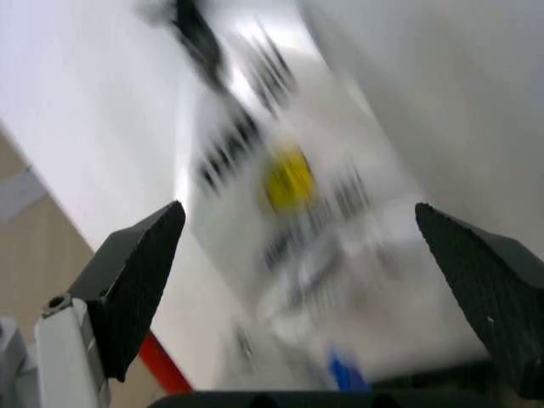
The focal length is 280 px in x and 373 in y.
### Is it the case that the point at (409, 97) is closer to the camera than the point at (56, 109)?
yes

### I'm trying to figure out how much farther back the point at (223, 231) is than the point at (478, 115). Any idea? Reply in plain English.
The point at (223, 231) sits 15.4 centimetres further back.

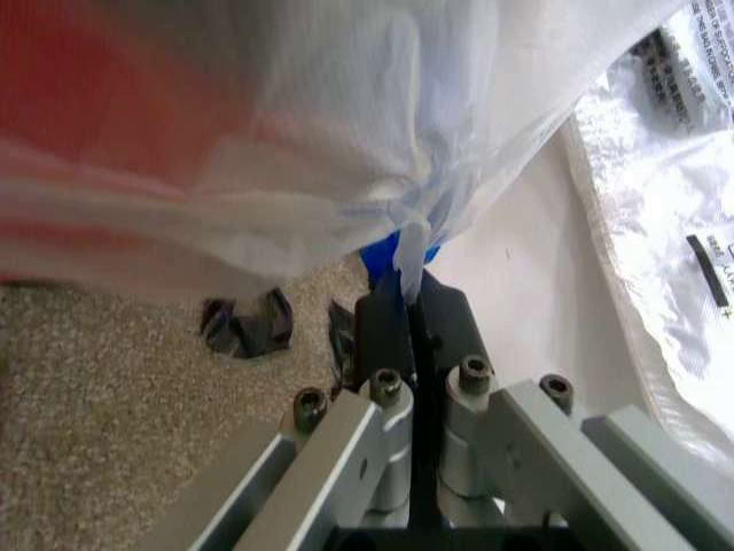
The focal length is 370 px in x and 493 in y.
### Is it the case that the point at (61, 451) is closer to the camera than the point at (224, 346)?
yes

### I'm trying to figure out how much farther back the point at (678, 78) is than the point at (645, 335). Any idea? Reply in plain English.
The point at (678, 78) sits 4.7 centimetres further back.

